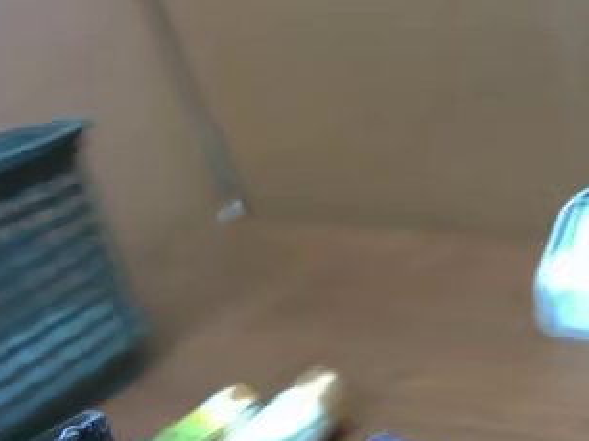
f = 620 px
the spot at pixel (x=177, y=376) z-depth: 71 cm
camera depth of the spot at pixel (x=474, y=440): 46 cm
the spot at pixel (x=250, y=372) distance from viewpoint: 66 cm
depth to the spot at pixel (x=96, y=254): 68 cm
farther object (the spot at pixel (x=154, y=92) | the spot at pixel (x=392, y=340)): the spot at pixel (x=154, y=92)
